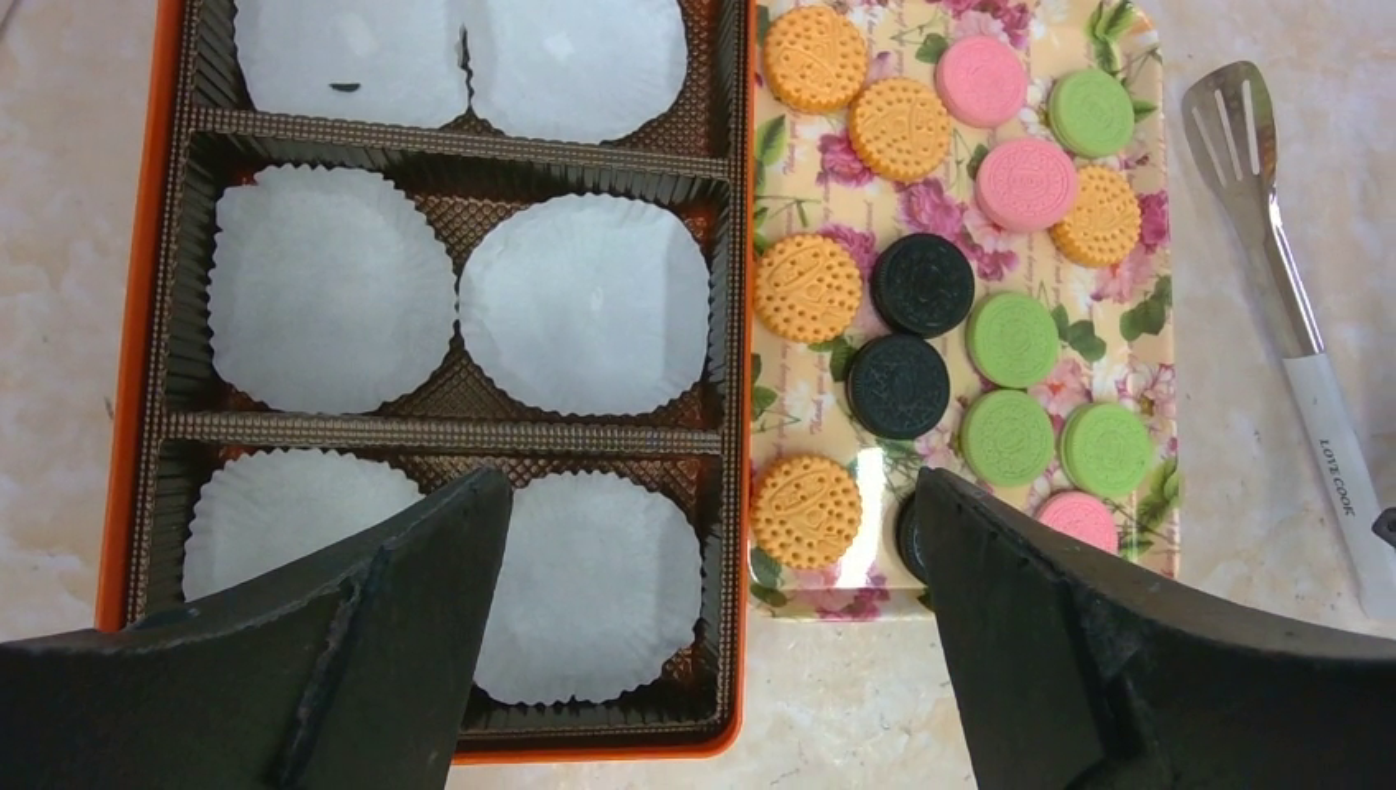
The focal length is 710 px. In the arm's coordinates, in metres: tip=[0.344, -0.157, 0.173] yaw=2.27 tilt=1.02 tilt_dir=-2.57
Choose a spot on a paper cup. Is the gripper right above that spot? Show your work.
Paper cup: at (331, 300)
Spot straight below the gripper: (641, 491)
Error right in the image ~ -0.124 m
Error up in the image ~ 0.075 m
Image right, in the arm's axes = (cos(yaw), sin(yaw)) = (cos(2.27), sin(2.27)) = (-0.644, 0.765)
Image up, in the arm's axes = (-sin(yaw), cos(yaw)) = (-0.765, -0.644)
Move = error right * image right + error up * image up = -0.124 * (-0.644, 0.765) + 0.075 * (-0.765, -0.644) = (0.022, -0.143) m
Target = tip + move = (0.344, -0.157) + (0.022, -0.143) = (0.366, -0.300) m
Length of the move = sqrt(0.022**2 + (-0.143)**2) = 0.145 m
Lined up (within 0.02 m)? 0.145 >= 0.02, so no
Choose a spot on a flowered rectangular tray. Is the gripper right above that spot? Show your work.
Flowered rectangular tray: at (822, 196)
Spot straight below the gripper: (641, 491)
Error right in the image ~ 0.082 m
Error up in the image ~ 0.133 m
Image right, in the arm's axes = (cos(yaw), sin(yaw)) = (cos(2.27), sin(2.27)) = (-0.644, 0.765)
Image up, in the arm's axes = (-sin(yaw), cos(yaw)) = (-0.765, -0.644)
Move = error right * image right + error up * image up = 0.082 * (-0.644, 0.765) + 0.133 * (-0.765, -0.644) = (-0.155, -0.023) m
Target = tip + move = (0.344, -0.157) + (-0.155, -0.023) = (0.189, -0.180) m
Length of the move = sqrt((-0.155)**2 + (-0.023)**2) = 0.157 m
Lined up (within 0.02 m)? 0.157 >= 0.02, so no
